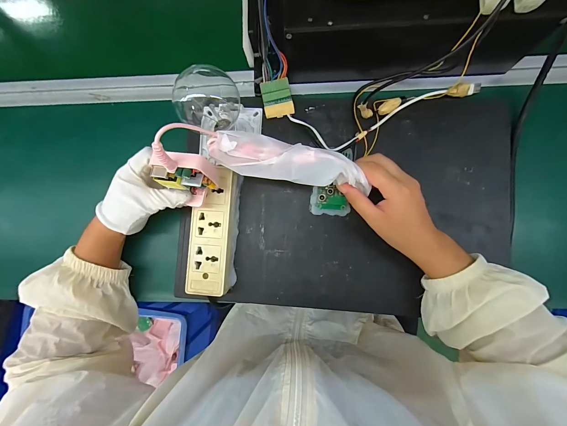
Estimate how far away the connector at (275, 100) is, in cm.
36.6
